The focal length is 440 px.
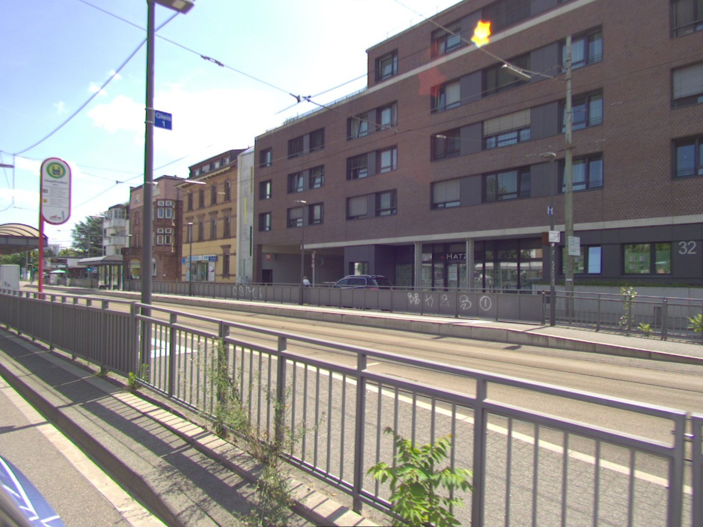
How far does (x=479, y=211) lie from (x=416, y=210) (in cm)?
451

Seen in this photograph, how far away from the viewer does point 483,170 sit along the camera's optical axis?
950 inches

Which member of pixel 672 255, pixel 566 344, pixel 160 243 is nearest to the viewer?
pixel 566 344

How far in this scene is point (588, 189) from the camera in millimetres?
20507

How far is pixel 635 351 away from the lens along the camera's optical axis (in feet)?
28.1

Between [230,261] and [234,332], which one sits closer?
[234,332]

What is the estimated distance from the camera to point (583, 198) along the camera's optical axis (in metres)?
20.3

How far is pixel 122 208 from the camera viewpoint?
69.9m

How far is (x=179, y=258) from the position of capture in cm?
5979

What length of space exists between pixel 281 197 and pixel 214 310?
18.7 m

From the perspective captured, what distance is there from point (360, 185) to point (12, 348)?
82.8 feet

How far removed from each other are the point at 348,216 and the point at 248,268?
14.8 m

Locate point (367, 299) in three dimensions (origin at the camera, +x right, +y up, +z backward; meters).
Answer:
(0.62, -1.36, -17.17)

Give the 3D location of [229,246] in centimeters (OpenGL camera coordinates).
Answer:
(-1256, 168, -4547)

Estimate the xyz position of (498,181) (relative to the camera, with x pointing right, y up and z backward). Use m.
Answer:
(8.07, 4.36, -23.80)

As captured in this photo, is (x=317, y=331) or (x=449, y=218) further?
(x=449, y=218)

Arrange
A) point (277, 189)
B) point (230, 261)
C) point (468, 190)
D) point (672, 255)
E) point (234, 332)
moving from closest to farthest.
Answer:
point (234, 332), point (672, 255), point (468, 190), point (277, 189), point (230, 261)

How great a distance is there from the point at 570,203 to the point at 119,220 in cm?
6757

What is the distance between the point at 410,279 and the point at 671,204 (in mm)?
15994

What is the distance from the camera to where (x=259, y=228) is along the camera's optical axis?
41.2m

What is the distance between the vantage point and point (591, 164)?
67.5 ft

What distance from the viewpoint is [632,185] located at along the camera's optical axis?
18854 millimetres

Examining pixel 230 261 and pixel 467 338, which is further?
pixel 230 261
